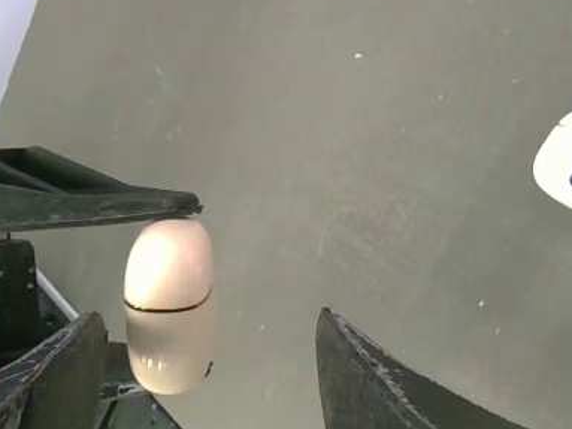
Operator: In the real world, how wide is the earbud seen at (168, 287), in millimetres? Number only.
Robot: 24
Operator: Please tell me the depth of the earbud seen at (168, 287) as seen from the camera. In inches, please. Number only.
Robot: 6.0
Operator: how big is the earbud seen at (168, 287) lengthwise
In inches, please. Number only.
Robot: 1.9
